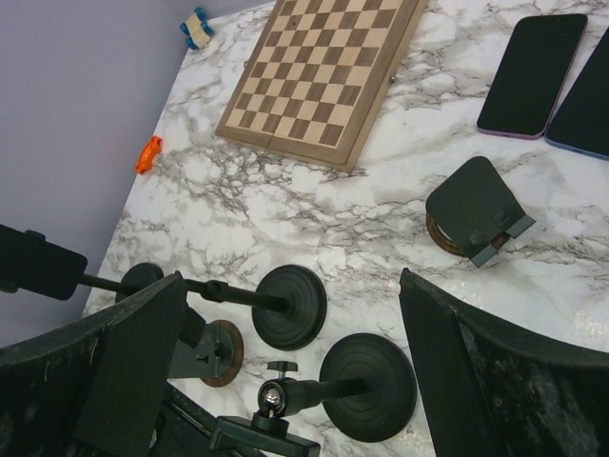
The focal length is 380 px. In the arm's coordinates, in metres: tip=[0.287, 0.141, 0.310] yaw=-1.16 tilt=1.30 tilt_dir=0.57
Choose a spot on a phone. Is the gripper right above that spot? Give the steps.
Phone: pixel (544, 42)
Where the gripper would land: (453, 340)
Gap right in the image ≈ 0.151 m
Gap up in the image ≈ 0.306 m
Image right, in the arm's axes = (cos(yaw), sin(yaw)) = (cos(-1.16), sin(-1.16)) = (0.399, -0.917)
Image up, in the arm's axes = (-sin(yaw), cos(yaw)) = (0.917, 0.399)
Move = gap right · image right + gap up · image up = 0.151 · (0.399, -0.917) + 0.306 · (0.917, 0.399) = (0.341, -0.016) m
Target = tip + move = (0.287, 0.141) + (0.341, -0.016) = (0.628, 0.125) m
Distance to move = √(0.341² + (-0.016)²) = 0.341 m
Lined up (within 0.02 m)? 0.341 ≥ 0.02, so no
